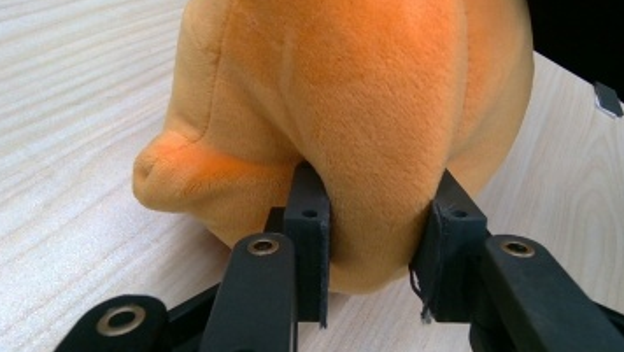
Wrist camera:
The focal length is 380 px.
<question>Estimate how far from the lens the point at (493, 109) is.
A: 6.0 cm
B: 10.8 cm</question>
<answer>B</answer>
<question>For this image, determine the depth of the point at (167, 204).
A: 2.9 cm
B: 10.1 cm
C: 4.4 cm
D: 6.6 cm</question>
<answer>B</answer>
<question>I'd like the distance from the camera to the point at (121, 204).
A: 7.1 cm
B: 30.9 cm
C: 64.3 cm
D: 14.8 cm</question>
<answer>D</answer>
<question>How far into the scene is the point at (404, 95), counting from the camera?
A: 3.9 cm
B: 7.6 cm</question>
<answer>B</answer>
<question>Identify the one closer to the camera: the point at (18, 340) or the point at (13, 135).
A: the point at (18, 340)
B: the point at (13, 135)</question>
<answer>A</answer>
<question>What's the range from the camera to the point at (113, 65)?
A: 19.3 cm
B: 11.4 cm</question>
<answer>A</answer>
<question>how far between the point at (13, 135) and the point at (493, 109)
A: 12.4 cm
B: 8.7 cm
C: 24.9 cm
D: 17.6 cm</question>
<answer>D</answer>
